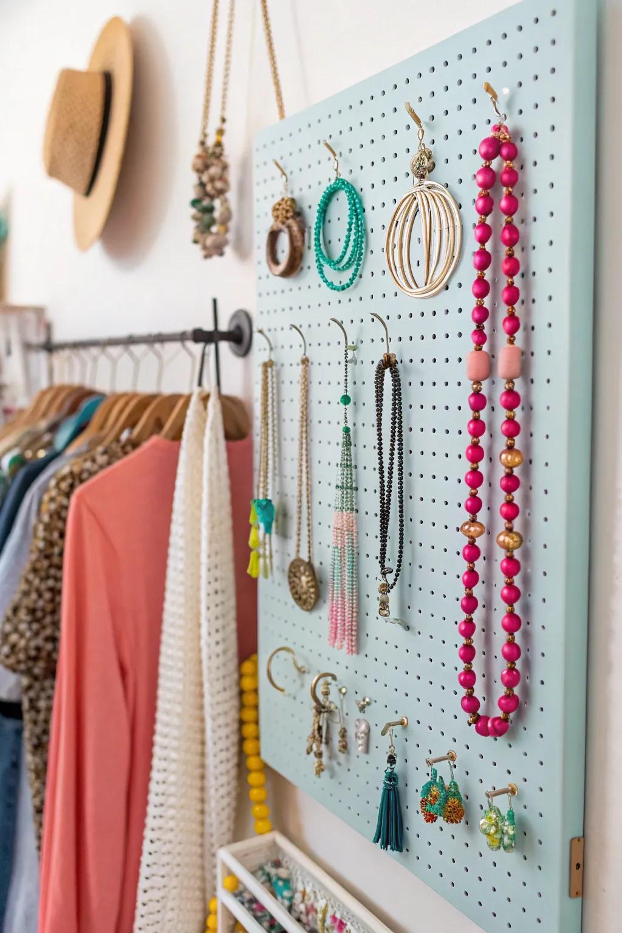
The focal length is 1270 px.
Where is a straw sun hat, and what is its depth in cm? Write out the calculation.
Pixel: (92, 130)
Edges: (78, 245), (110, 20)
Size in the image = √((110 − 78)² + (245 − 20)²) = 227 px
True size ≈ 27.2 cm
Depth = focal length × true size / size in the image = 1270 × 27.2 / 227 = 152.2 cm
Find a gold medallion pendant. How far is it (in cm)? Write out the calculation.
Pixel: (431, 229)
Edges: (409, 104), (423, 296)
Size in the image = √((423 − 409)² + (296 − 104)²) = 193 px
True size ≈ 14.2 cm
Depth = focal length × true size / size in the image = 1270 × 14.2 / 193 = 93.4 cm
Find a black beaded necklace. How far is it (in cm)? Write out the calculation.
Pixel: (389, 480)
Edges: (378, 314), (389, 614)
Size in the image = √((389 − 378)² + (614 − 314)²) = 300 px
True size ≈ 23.0 cm
Depth = focal length × true size / size in the image = 1270 × 23.0 / 300 = 97.4 cm
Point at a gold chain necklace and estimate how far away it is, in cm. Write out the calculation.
Pixel: (299, 565)
Edges: (304, 355), (304, 609)
Size in the image = 609 − 355 = 254 px
True size ≈ 22.0 cm
Depth = focal length × true size / size in the image = 1270 × 22.0 / 254 = 110.0 cm
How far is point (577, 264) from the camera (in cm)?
83.2
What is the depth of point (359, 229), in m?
1.000
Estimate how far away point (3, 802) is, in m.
1.362
